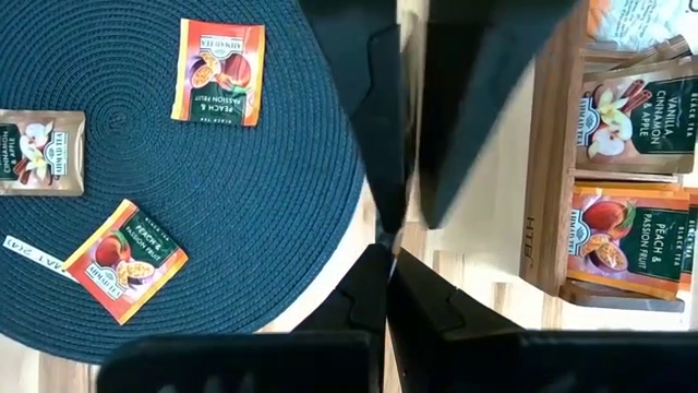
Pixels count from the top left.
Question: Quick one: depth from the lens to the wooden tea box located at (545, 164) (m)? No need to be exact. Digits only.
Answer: 0.25

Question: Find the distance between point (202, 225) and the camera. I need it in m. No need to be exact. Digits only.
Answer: 0.27

